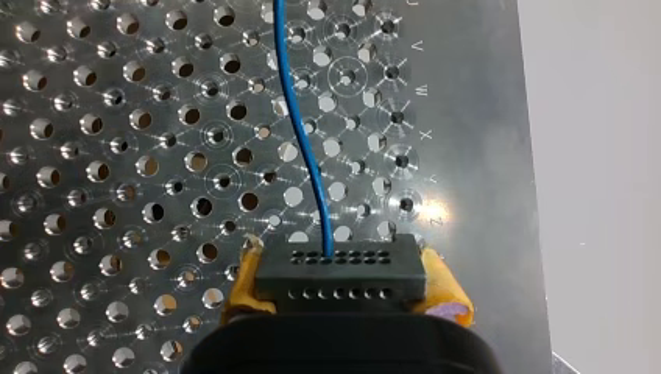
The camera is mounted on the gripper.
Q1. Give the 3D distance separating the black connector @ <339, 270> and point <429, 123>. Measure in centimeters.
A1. Just about 12.1 centimeters.

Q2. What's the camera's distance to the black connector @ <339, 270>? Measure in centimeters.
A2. It's about 11.2 centimeters away.

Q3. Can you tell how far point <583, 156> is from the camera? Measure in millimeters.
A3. Roughly 225 millimeters.

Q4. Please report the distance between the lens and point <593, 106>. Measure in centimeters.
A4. About 22.5 centimeters from the camera.

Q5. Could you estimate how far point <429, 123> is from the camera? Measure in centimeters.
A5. Roughly 21.3 centimeters.

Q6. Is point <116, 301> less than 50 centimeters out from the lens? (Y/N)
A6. Y

